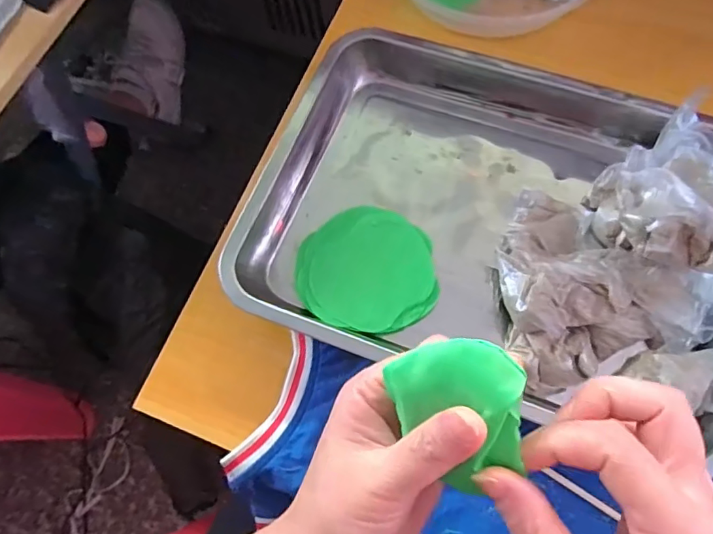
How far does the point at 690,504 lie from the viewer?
17.0 cm

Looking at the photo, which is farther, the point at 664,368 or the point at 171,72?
the point at 171,72

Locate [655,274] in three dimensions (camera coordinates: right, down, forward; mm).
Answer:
(214, 5, 358)

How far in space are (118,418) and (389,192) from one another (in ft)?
2.260

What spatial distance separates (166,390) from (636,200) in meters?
0.368

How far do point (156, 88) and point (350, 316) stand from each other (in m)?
0.794

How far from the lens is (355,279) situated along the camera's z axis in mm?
385

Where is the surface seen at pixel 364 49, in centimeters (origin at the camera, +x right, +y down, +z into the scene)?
(0.8, -19.0, 44.5)

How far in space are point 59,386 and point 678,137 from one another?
2.805ft

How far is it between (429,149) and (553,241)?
132mm

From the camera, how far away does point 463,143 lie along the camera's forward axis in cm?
43.7

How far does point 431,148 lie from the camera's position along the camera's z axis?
0.437m

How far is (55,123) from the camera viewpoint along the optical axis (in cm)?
70.7

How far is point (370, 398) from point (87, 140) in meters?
0.706

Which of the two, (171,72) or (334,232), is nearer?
(334,232)

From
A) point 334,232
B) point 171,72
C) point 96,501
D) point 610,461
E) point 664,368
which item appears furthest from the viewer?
point 171,72

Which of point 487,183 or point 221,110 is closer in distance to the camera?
point 487,183

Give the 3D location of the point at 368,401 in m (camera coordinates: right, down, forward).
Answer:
(0.006, 0.059, 0.223)

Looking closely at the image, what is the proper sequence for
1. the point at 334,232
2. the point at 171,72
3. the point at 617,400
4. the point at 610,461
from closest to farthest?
the point at 610,461
the point at 617,400
the point at 334,232
the point at 171,72

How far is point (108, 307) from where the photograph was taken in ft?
2.082

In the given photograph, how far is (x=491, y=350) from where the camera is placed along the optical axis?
0.189 meters

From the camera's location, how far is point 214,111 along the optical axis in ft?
3.435

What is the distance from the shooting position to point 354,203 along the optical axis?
0.420 metres
